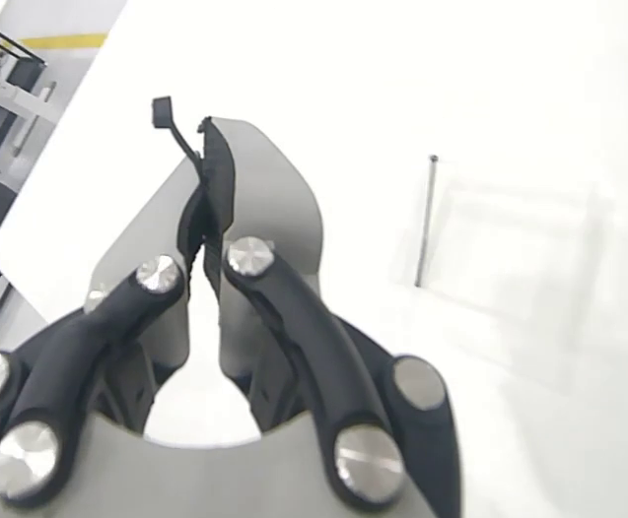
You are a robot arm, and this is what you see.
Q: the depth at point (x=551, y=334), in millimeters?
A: 317 millimeters
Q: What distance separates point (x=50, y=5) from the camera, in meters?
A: 2.365 meters
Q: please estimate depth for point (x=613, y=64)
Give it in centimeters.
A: 33.0 centimeters
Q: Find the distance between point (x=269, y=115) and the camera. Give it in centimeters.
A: 46.2 centimeters
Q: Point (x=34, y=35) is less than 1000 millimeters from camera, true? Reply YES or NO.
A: NO
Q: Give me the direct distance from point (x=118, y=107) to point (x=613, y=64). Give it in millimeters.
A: 565 millimeters
